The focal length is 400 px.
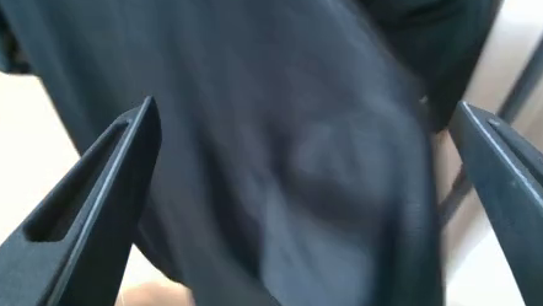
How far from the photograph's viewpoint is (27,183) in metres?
1.40

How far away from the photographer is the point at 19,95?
1670 mm

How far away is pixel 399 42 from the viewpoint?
0.68m

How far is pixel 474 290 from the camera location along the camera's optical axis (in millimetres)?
916

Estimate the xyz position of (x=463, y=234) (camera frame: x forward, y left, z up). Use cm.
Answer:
(91.2, -44.3, -18.6)

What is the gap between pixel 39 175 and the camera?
1.42m

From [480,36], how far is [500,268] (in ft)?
1.59

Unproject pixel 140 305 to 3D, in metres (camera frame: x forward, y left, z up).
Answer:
(1.172, 0.380, -0.442)

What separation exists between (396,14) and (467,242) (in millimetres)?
532

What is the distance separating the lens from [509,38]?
24.02 inches

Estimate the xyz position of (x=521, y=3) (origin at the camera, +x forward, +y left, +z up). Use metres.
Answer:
(0.568, -0.372, 0.223)

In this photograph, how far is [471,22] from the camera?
24.18 inches

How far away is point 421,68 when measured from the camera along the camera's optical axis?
68.0 cm

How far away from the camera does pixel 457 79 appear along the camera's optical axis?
2.222 ft
